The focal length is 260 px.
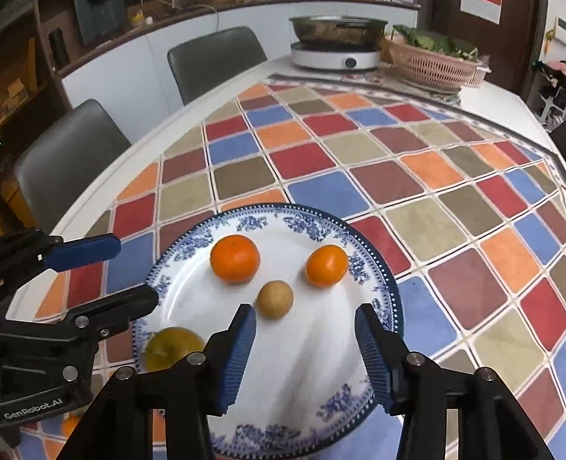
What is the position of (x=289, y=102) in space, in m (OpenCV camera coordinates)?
(0.008, -0.238, 0.435)

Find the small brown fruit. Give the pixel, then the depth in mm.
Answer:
(275, 294), 178 mm

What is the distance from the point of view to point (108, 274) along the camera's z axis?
235mm

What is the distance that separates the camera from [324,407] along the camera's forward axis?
134 mm

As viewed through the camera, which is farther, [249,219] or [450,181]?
[450,181]

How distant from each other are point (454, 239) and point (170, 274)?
272mm

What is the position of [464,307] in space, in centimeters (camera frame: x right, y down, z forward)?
(15.1, 6.5, 16.8)

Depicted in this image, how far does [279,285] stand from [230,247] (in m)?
0.048

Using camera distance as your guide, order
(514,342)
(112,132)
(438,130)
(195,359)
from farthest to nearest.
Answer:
(112,132) → (438,130) → (514,342) → (195,359)

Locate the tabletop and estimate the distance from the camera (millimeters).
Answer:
[447, 188], 256 millimeters

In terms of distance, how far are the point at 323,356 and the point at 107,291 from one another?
0.227 m

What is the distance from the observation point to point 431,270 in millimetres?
195

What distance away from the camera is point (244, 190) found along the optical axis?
287mm

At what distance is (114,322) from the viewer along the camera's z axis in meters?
0.096

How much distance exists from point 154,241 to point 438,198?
319 millimetres

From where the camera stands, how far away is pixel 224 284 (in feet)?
0.685

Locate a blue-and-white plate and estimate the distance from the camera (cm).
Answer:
(285, 221), 23.6 cm

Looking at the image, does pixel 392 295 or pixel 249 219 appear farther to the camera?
pixel 249 219

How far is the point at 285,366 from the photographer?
0.531 ft
